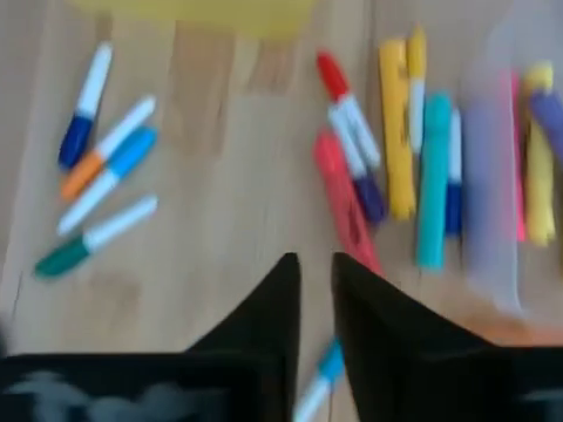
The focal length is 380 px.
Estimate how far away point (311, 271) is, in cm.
25.8
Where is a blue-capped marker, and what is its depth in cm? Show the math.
Location: (81, 123)
Edge pixels: (65, 169), (107, 44)
Apparent size = sqrt((107 - 65)**2 + (169 - 44)**2) = 132 px
Physical size ~ 9.2 cm
Depth = focal length * physical size / apparent size = 380 * 9.2 / 132 = 26.5 cm
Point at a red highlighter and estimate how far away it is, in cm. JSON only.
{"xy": [354, 238], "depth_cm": 25.4}
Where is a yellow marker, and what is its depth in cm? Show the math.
Location: (394, 76)
Edge pixels: (391, 40), (403, 219)
Apparent size = sqrt((403 - 391)**2 + (219 - 40)**2) = 179 px
Physical size ~ 12.7 cm
Depth = focal length * physical size / apparent size = 380 * 12.7 / 179 = 27.0 cm
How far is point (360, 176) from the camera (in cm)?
26.0
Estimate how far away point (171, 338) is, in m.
0.248
